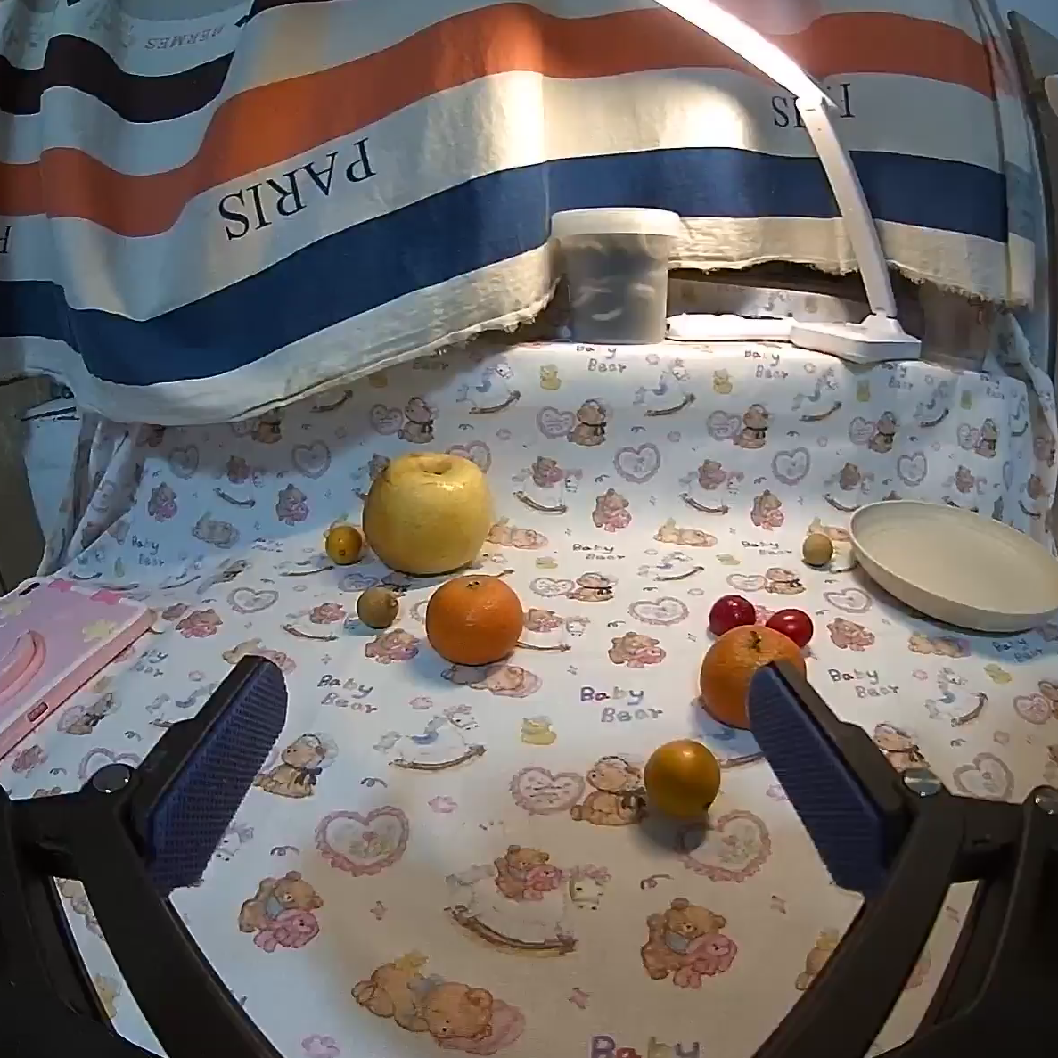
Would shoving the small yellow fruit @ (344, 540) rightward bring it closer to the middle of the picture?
Yes
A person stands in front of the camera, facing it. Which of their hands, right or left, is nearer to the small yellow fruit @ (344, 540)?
Right
